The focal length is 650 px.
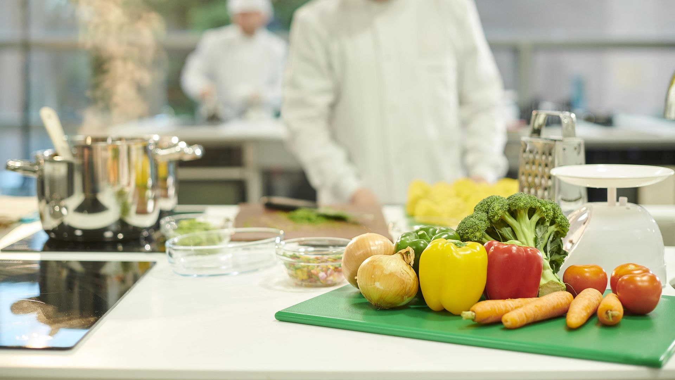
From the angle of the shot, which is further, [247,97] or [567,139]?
[247,97]

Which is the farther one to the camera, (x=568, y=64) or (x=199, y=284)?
(x=568, y=64)

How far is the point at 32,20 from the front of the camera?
4941mm

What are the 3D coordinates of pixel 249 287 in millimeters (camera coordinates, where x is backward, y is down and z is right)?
(-1076, 162, -146)

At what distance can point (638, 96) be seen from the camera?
514 cm

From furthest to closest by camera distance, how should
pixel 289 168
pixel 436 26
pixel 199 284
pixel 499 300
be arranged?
pixel 289 168 > pixel 436 26 > pixel 199 284 > pixel 499 300

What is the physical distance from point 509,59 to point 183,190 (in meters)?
2.57

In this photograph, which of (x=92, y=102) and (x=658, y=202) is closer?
(x=658, y=202)

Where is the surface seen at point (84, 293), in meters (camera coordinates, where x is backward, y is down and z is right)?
(-1.01, 0.16, -0.39)

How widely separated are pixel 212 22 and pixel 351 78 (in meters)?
3.70

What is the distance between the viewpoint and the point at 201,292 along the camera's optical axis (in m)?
1.05

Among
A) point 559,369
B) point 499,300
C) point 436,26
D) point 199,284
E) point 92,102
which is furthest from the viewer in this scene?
point 92,102

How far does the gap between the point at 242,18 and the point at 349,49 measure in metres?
2.85

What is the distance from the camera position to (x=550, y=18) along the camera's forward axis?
523 centimetres

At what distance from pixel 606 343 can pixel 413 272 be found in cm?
27

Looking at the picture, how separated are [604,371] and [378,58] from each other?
1.76 m

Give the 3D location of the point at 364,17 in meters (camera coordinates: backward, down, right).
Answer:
(-2.36, -0.63, 0.10)

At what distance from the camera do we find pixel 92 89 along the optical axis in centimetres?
486

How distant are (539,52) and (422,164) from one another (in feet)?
9.11

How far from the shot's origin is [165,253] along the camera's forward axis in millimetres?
1291

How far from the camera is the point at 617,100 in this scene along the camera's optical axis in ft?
16.9

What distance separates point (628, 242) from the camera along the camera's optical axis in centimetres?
103

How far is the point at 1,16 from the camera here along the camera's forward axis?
15.8 feet
